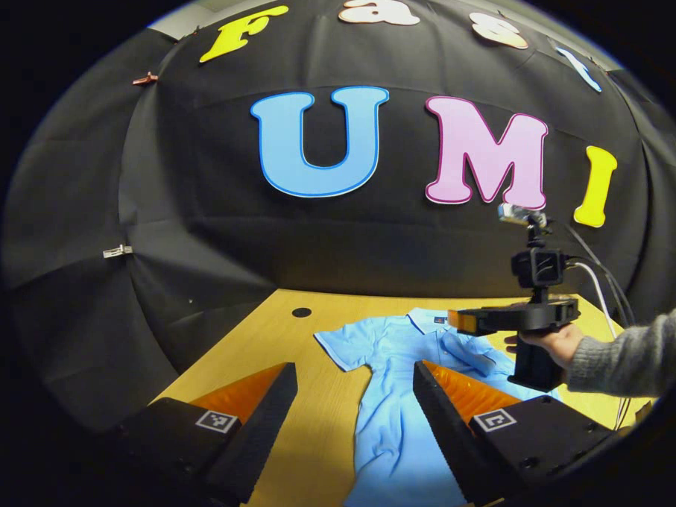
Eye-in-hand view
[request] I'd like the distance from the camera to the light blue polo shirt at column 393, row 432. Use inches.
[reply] 8.9 inches
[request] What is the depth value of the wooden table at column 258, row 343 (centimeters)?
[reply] 46.6 centimeters
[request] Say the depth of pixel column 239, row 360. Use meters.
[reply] 0.396 meters
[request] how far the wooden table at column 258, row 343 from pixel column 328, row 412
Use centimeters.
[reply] 25.0 centimeters
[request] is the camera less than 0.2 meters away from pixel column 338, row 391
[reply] Nope
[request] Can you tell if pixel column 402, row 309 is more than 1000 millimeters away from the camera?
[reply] Nope
